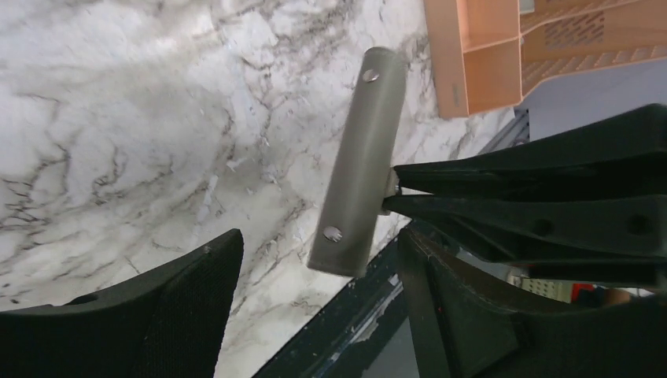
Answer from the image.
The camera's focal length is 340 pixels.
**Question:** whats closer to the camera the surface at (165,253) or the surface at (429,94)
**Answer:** The surface at (165,253) is the nearer one.

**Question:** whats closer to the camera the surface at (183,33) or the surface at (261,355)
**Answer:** The surface at (183,33) is the nearer one.

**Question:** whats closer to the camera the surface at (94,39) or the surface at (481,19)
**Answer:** The surface at (94,39) is the nearer one.

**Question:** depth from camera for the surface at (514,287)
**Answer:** I'd say 0.082 metres.

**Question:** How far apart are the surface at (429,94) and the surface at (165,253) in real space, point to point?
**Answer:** ~0.368 metres

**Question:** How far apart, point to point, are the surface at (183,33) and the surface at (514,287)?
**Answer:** Close to 0.237 metres.

